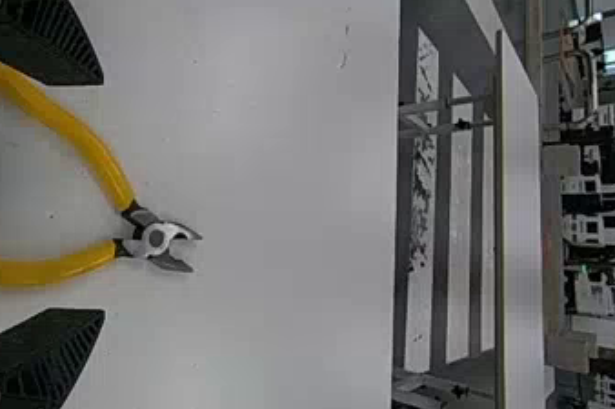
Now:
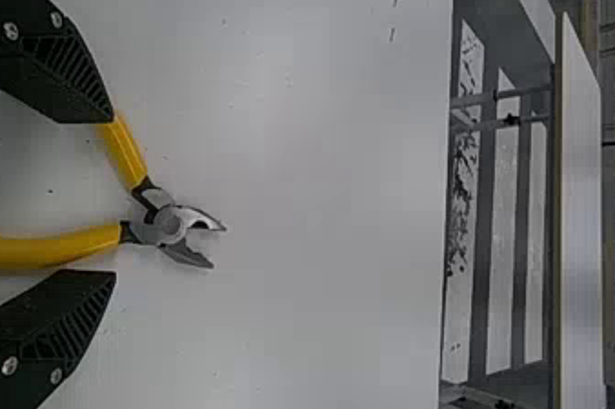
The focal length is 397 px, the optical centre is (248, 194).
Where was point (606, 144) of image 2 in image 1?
[548, 144]
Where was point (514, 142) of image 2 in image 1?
[468, 143]
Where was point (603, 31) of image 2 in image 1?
[545, 39]
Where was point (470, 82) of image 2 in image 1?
[427, 87]
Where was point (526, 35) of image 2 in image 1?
[477, 41]
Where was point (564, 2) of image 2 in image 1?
[511, 10]
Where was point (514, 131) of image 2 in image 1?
[467, 134]
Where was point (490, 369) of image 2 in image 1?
[450, 358]
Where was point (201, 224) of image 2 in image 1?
[181, 235]
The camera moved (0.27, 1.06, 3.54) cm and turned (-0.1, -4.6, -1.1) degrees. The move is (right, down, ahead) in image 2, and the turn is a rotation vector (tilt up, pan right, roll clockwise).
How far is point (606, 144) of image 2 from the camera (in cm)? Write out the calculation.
Match in image 1: (548, 144)
Lens distortion: small
Corrected for the turn = (548, 144) rotated by (0.1, 4.6, 1.1) degrees = (603, 146)
Disparity in x = 603 − 606 = -3 px, too small to triangulate
Depth ≈ 524.3 cm
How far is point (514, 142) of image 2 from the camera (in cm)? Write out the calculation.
Match in image 1: (468, 143)
Lens distortion: small
Corrected for the turn = (468, 143) rotated by (0.1, 4.6, 1.1) degrees = (513, 144)
Disparity in y = 144 − 142 = 2 px, too small to triangulate
Depth ≈ 320.2 cm
